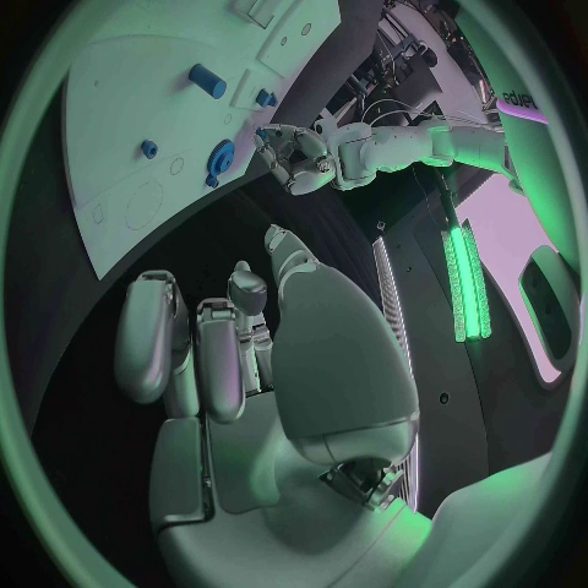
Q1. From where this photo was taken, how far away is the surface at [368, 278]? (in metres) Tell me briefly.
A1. I'd say 2.02 meters.

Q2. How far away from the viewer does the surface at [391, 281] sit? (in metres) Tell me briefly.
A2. It's 2.18 meters away.

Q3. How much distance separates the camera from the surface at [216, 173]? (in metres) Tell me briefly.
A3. I'd say 0.26 meters.

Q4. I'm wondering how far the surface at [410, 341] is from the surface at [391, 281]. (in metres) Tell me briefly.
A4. Close to 0.91 meters.

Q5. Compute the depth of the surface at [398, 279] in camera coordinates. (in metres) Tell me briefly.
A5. 2.07 meters.

